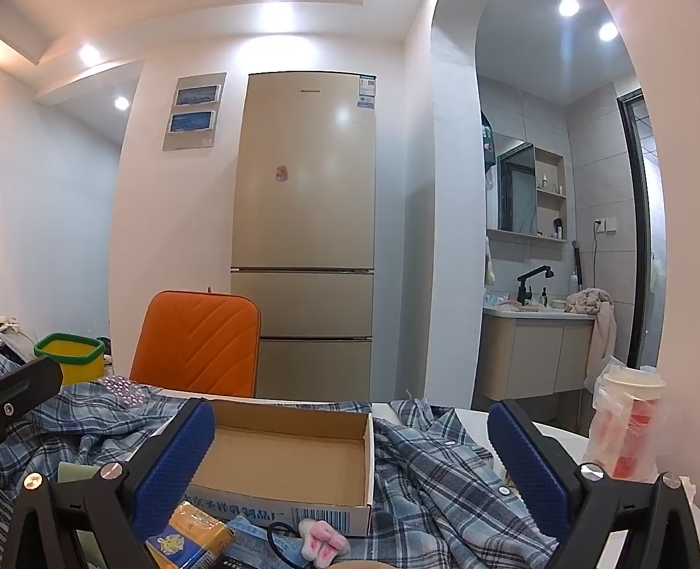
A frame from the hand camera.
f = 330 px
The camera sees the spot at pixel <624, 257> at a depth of 1.4 m.
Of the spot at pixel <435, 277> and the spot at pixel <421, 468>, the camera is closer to the spot at pixel <421, 468>.
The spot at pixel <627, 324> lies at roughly 1.3 m from the camera.
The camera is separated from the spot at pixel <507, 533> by 0.2 m.
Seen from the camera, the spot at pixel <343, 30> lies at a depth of 1.6 m.
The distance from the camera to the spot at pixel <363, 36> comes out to 1.6 m.
